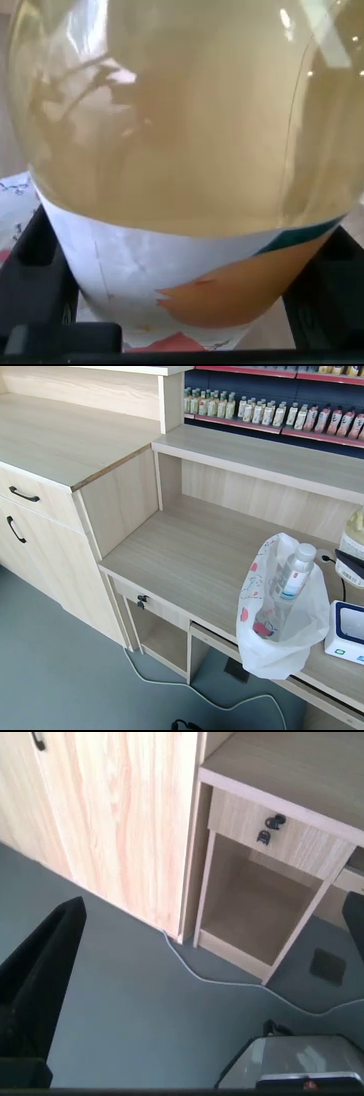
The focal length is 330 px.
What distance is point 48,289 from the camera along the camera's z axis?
0.071 metres

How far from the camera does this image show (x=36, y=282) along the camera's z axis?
0.073 meters

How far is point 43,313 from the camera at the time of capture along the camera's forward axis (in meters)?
0.067

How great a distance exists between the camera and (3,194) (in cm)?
26.4

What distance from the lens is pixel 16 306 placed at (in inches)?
2.64

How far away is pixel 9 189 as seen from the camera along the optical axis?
27.0cm

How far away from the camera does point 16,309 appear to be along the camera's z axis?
0.219 feet

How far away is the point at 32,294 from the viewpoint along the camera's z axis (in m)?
0.070
